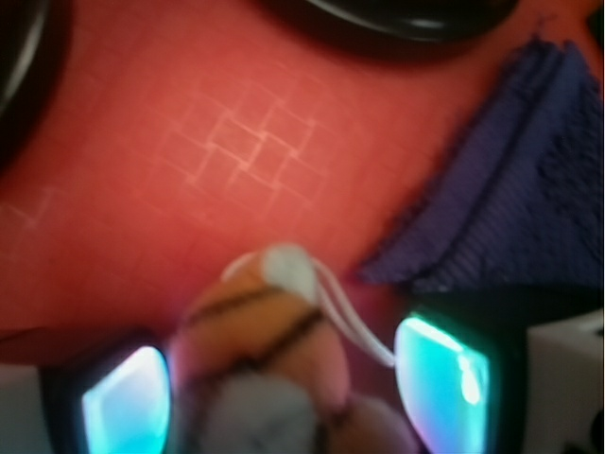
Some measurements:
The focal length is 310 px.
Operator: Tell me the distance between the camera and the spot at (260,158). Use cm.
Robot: 7.2 cm
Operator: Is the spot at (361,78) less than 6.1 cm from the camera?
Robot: nope
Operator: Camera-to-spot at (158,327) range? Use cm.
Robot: 6.7 cm
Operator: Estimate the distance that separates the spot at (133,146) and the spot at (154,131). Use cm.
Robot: 0.5 cm
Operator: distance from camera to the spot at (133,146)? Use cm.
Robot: 6.7 cm
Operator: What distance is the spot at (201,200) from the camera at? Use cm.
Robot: 6.9 cm
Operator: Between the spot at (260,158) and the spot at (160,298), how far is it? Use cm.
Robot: 3.8 cm
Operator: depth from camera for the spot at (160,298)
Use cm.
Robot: 6.7 cm
